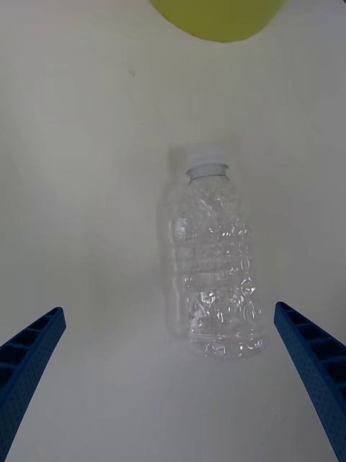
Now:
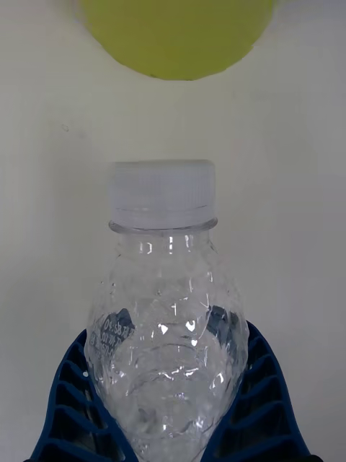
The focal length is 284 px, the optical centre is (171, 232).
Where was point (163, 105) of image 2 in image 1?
[199, 59]
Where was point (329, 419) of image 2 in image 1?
[315, 302]
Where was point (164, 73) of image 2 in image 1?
[202, 32]
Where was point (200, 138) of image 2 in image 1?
[228, 91]
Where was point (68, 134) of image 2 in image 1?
[120, 72]
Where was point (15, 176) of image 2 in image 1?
[74, 102]
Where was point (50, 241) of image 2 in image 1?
[107, 160]
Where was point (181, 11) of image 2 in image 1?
out of view
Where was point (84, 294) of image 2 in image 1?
[138, 204]
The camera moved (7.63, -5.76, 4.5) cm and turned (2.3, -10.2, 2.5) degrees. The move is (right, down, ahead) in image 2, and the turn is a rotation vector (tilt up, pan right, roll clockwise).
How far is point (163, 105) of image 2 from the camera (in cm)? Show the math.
In image 1: (199, 59)
Lens distortion: small
Corrected for the turn = (199, 59) rotated by (-2.3, 10.2, -2.5) degrees = (243, 67)
Parallax in x = 243 - 163 = 80 px
Pixels from centre = 243 - 171 = 72 px
Depth = (focal length * move right - pixels from centre * move ahead) / parallax = (284 * 7.63 - 72 * 4.5) / 80 = (2166.92 - 324) / 80 = 1842.92 / 80 = 23.0 cm
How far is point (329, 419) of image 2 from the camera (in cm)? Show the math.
In image 1: (315, 302)
Lens distortion: small
Corrected for the turn = (315, 302) rotated by (-2.3, 10.2, -2.5) degrees = (392, 315)
Parallax in y = 315 - 419 = -104 px
Pixels from centre = 315 - 232 = 83 px
Depth = (focal length * move down - pixels from centre * move ahead) / parallax = (284 * (-5.76) - 83 * 4.5) / (-104) = (-1635.84 - 373.5) / (-104) = -2009.34 / (-104) = 19.3 cm
